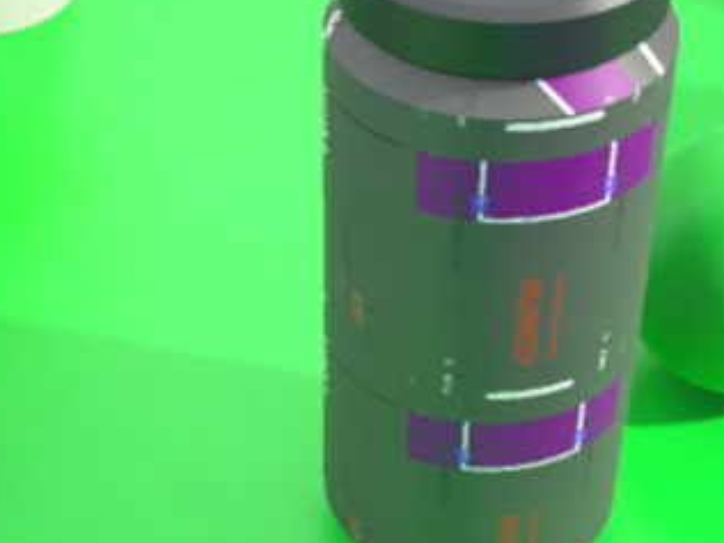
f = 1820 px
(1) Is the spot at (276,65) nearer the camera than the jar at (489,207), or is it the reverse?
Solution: jar at (489,207)
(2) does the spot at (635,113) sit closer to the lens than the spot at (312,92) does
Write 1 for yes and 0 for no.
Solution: 1
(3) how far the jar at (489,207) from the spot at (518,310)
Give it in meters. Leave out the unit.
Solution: 0.026
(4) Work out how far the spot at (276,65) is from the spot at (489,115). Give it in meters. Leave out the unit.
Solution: 0.267
